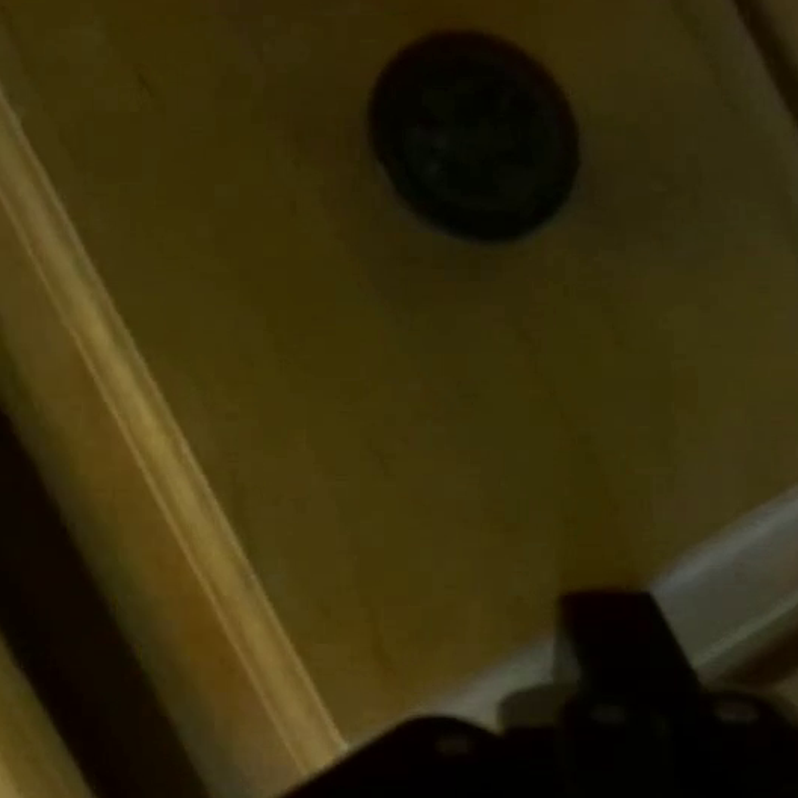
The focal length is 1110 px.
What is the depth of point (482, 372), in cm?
16.9
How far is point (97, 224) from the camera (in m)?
0.152
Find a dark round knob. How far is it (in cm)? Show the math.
Pixel: (472, 123)
Edges: (417, 42), (533, 227)
Size in the image = √((533 − 417)² + (227 − 42)²) = 218 px
Actual size ≈ 3.3 cm
Distance from the camera = focal length × actual size ÷ size in the image = 1110 × 3.3 ÷ 218 = 16.8 cm
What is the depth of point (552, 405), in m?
0.172
